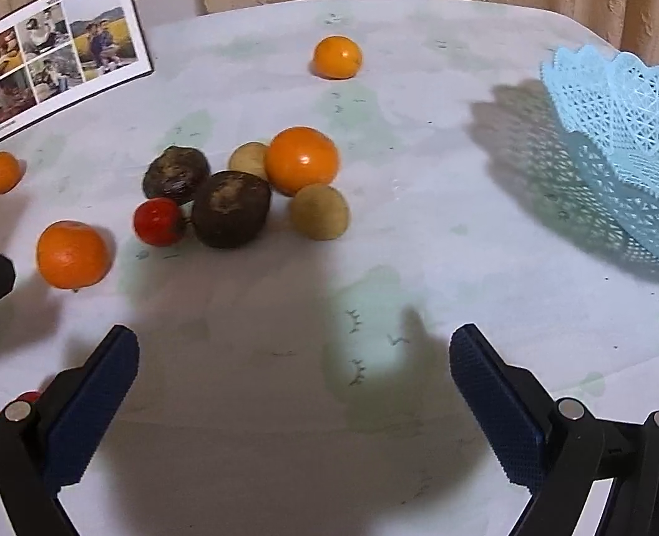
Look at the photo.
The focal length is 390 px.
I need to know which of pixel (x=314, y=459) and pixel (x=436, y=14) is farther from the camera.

pixel (x=436, y=14)

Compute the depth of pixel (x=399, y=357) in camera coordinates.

14.2 centimetres

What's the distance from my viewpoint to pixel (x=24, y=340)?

15.1 centimetres

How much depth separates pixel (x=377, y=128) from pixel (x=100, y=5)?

5.3 centimetres

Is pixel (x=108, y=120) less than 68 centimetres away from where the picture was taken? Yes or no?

yes

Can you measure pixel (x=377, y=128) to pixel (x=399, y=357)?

15.8 centimetres

